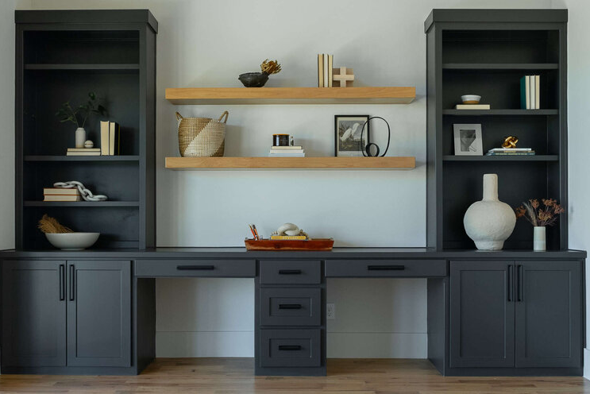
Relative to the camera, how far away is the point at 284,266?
13.7 ft

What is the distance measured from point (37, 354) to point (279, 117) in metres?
2.33

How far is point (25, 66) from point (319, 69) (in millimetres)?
2055

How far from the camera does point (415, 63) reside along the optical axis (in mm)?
4796

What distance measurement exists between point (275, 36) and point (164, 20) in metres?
0.82

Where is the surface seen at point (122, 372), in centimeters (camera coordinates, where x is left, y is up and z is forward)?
(112, -114, 417)

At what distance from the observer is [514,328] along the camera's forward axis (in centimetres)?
419

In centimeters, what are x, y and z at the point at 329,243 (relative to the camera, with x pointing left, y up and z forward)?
(-23, -31, 436)

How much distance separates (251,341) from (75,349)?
1.25 m

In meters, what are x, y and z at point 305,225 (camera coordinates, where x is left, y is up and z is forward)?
(-0.07, -0.21, 4.76)

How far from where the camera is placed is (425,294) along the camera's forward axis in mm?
4754

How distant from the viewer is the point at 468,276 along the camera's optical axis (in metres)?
4.21

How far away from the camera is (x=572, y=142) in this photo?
4477mm

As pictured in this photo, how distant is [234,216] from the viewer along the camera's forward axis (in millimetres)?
4764

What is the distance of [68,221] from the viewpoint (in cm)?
476

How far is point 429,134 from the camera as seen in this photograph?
4681 mm

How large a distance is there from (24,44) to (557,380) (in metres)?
4.20

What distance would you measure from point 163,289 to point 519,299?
2.47 m
